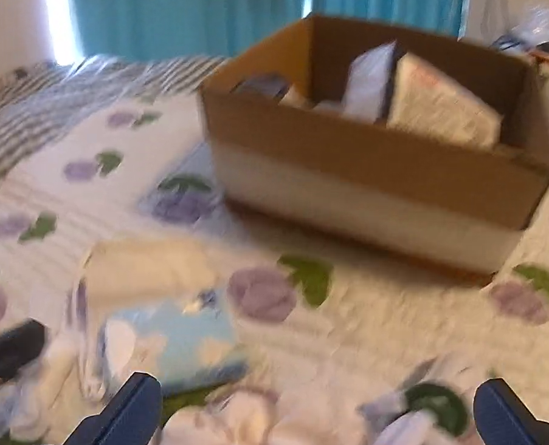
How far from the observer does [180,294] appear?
0.20 metres

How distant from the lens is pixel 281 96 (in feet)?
0.69

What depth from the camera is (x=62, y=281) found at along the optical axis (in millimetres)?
240

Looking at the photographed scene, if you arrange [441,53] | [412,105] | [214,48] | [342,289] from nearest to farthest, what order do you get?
[412,105], [342,289], [441,53], [214,48]

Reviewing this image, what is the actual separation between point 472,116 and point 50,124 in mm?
468

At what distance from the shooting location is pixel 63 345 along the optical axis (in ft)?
0.63

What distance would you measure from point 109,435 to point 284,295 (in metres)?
0.16

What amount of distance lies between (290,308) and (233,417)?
0.277 ft

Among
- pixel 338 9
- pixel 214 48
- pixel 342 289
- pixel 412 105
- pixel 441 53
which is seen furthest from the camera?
pixel 338 9

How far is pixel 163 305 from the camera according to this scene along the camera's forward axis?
193mm

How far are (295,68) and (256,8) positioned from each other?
1558mm

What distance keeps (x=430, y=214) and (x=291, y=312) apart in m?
0.10

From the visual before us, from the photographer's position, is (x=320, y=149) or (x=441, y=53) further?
(x=441, y=53)

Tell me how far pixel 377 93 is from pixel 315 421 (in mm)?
180

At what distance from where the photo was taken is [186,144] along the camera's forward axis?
1.235 feet

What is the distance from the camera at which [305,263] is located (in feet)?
0.81

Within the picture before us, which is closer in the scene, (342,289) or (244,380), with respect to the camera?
(244,380)

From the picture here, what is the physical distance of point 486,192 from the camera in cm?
17.6

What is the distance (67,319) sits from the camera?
8.48 inches

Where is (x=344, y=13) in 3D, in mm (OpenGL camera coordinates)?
(364, 1230, -1918)

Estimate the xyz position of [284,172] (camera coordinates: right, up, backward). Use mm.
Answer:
(6, 31, -232)

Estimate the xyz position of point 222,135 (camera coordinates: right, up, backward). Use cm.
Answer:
(-3.4, 5.6, -23.6)

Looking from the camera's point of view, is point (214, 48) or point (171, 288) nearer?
point (171, 288)
